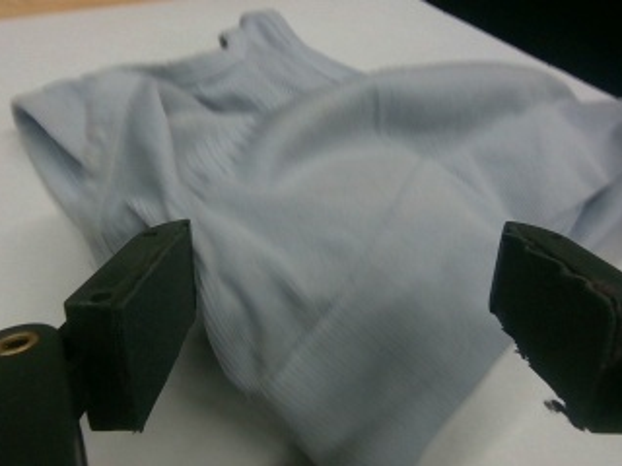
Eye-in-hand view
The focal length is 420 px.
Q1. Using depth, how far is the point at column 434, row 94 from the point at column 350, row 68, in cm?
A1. 14.4

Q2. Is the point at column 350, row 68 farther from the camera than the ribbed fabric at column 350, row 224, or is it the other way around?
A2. point at column 350, row 68

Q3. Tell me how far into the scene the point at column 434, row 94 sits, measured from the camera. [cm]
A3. 19.8

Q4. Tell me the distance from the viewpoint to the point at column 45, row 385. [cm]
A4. 5.4

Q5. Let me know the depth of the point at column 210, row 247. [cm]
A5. 12.8

